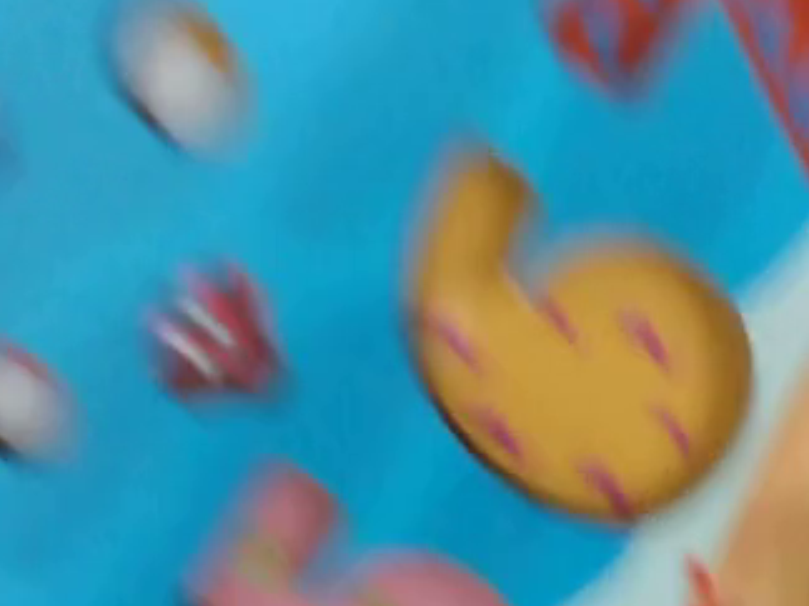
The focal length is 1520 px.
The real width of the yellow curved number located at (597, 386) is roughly 3.7 centimeters.
